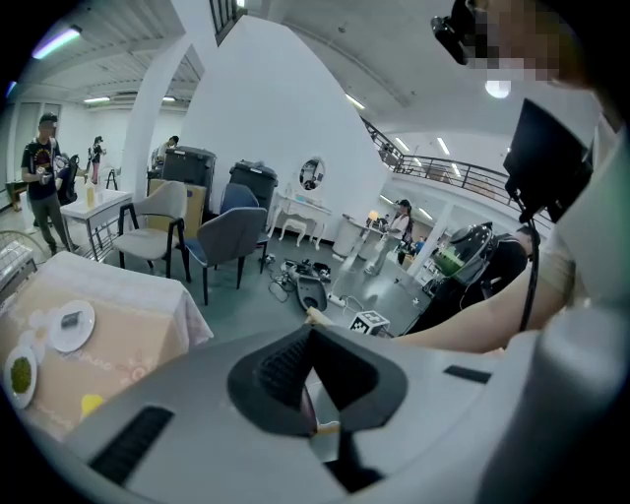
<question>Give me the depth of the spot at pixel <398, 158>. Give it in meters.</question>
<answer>4.577 m</answer>
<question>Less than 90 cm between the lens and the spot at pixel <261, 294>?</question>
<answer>no</answer>
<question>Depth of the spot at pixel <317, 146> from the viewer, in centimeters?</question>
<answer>219.4 cm</answer>
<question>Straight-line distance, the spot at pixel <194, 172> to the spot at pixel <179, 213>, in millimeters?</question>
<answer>884 mm</answer>
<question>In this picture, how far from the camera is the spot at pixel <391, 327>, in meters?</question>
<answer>1.564 m</answer>
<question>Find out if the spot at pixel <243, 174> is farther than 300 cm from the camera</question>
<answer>no</answer>
